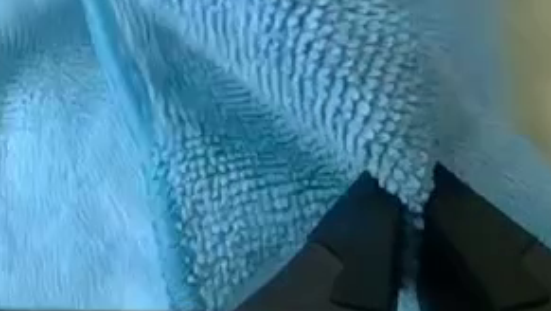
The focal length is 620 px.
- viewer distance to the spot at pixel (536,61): 19.8 cm.
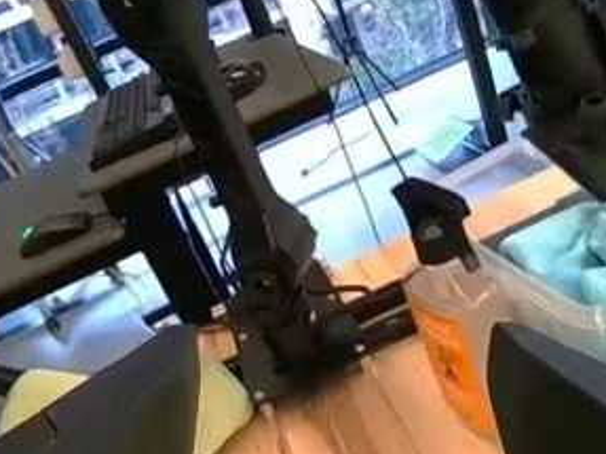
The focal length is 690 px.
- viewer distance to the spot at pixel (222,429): 63.7 cm.
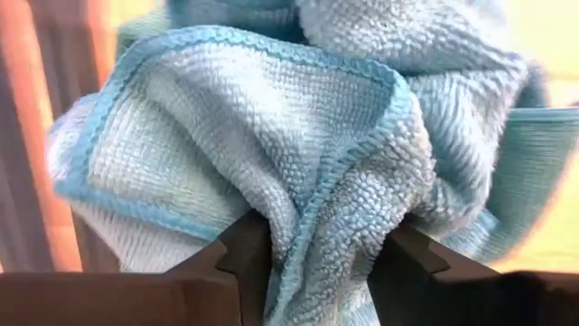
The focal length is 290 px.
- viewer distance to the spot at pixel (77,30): 17.7 cm.
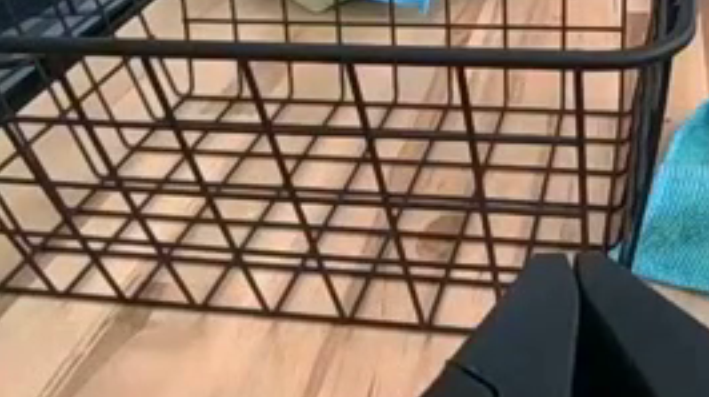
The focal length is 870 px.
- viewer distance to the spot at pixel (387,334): 30.7 cm.
